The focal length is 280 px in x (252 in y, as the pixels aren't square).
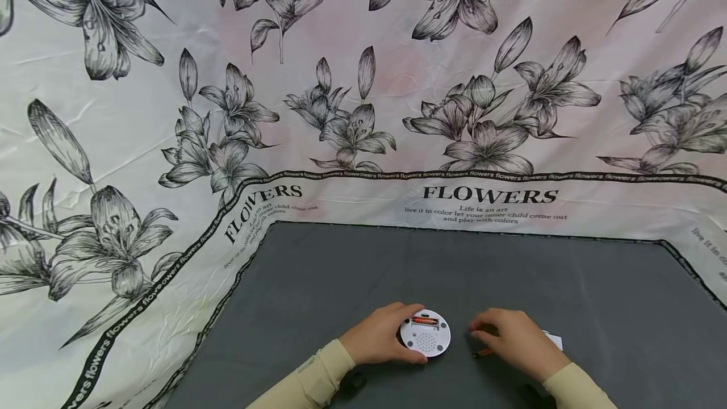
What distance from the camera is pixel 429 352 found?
0.484 m

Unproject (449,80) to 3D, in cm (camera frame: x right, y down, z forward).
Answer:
(17.0, -25.8, 51.3)

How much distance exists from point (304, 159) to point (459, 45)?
0.410 meters

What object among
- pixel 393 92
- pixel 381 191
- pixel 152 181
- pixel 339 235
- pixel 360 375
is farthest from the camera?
pixel 339 235

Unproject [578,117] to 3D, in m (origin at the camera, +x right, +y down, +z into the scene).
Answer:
(0.417, -0.183, 0.522)

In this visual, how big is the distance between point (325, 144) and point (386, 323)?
0.429 metres

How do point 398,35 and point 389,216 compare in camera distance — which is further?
point 389,216

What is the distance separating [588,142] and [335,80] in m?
0.521

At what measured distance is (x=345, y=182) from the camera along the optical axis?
71.1 centimetres

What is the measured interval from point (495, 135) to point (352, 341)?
51.9 cm

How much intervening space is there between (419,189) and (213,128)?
0.484 metres

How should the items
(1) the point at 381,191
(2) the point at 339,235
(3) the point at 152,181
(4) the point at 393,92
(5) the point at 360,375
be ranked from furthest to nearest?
(2) the point at 339,235
(1) the point at 381,191
(4) the point at 393,92
(5) the point at 360,375
(3) the point at 152,181

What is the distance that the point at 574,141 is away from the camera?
0.549m

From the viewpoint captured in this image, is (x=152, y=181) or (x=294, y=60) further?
(x=294, y=60)

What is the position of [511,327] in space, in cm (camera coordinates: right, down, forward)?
(23.7, 21.0, 42.6)

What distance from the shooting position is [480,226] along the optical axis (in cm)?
73.1

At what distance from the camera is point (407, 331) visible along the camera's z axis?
51.5 centimetres

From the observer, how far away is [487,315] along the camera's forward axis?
18.40 inches

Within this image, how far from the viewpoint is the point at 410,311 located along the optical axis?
518 millimetres

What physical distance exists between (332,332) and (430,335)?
0.205 meters

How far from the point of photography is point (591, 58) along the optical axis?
1.536 feet

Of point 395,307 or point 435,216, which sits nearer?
point 395,307

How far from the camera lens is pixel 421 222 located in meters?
0.765
